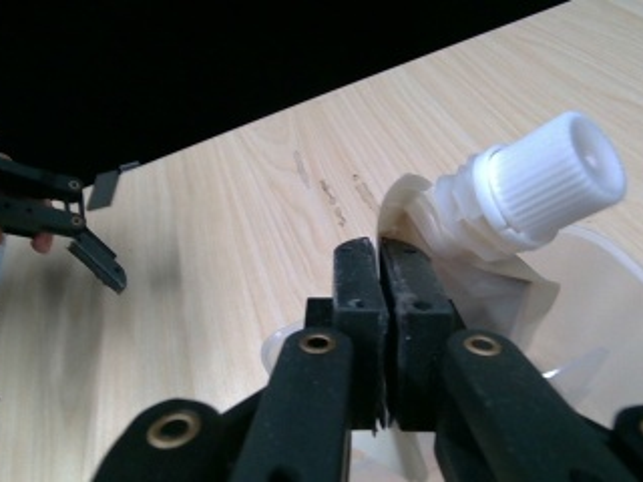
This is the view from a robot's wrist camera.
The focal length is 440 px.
1. Which object, the spot at pixel (260,179) or the spot at pixel (99,256), has more distance to the camera?
spot at pixel (260,179)
2. Tell me how far it is between the spot at pixel (99,256) and the spot at pixel (340,314). Report lengths in millimetres.
227
3. I need the depth offset of the spot at pixel (439,73) relative to the spot at pixel (619,368), please. Report lengths in millimetres.
233
